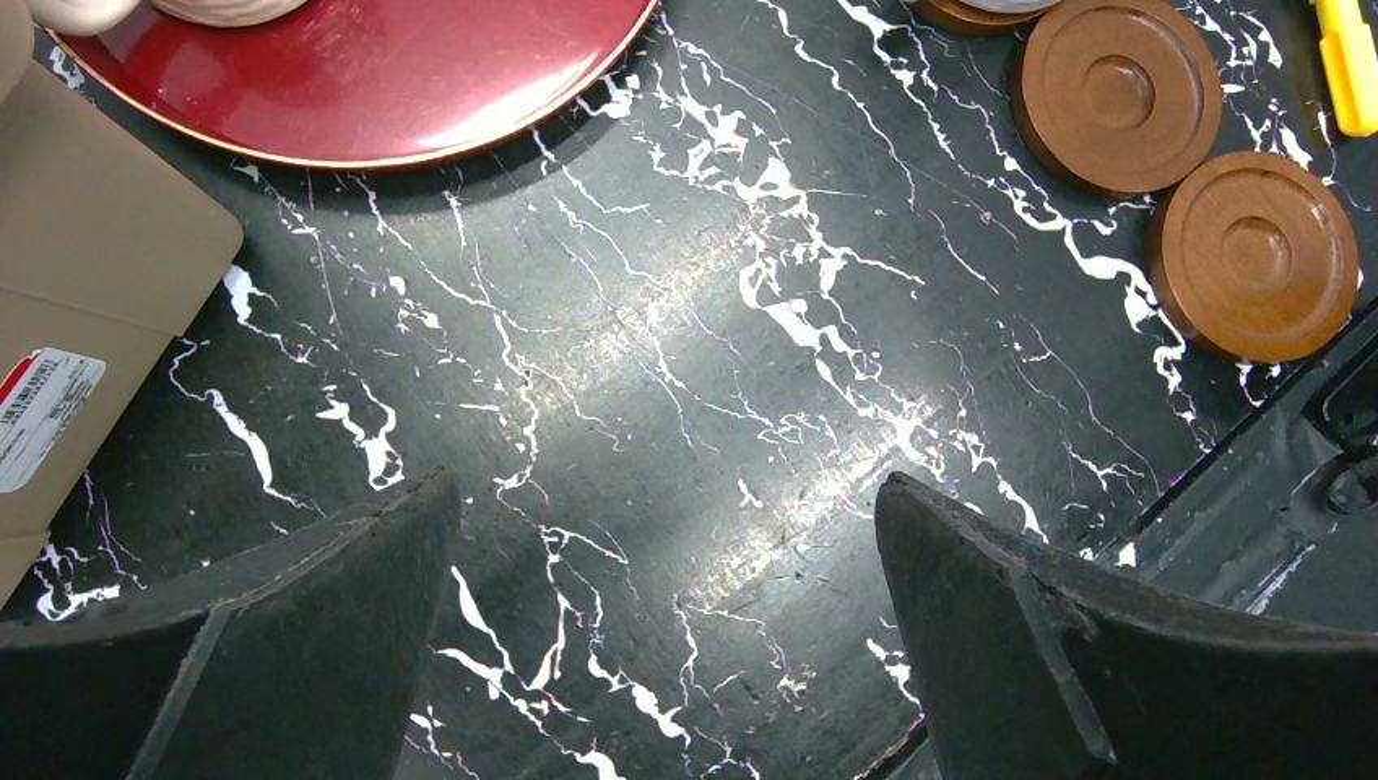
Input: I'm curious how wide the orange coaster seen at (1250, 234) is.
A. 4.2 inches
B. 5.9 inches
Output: A.
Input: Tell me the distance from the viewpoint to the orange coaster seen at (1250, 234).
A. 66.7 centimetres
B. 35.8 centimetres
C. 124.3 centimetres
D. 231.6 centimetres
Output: B.
